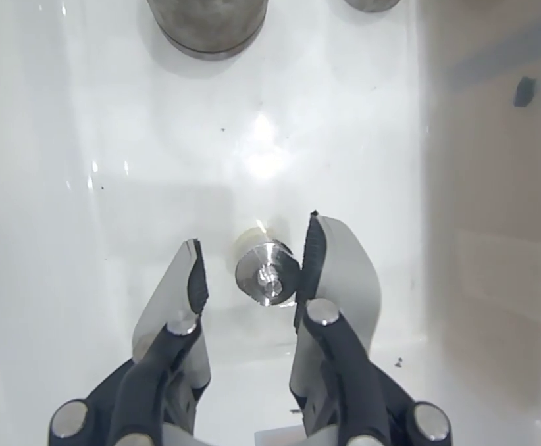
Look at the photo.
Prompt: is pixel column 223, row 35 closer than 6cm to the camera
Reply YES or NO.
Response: NO

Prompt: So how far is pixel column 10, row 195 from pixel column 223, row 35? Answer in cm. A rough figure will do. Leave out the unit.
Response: 11

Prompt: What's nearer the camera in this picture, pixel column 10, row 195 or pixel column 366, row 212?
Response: pixel column 10, row 195

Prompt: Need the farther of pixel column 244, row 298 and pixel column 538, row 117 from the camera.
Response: pixel column 244, row 298

